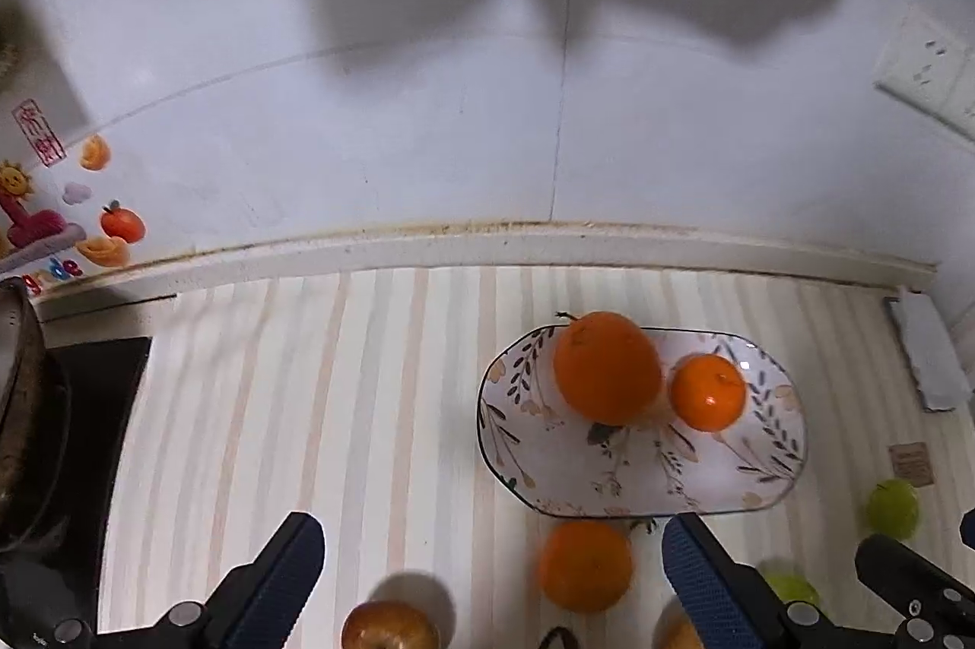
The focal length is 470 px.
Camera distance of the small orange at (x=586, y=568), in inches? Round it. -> 11 inches.
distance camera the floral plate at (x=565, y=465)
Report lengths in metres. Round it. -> 0.34 metres.
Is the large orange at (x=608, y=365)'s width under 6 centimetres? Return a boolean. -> False
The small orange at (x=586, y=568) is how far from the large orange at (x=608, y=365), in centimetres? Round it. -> 13 centimetres.
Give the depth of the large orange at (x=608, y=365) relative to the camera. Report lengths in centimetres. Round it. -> 31 centimetres.
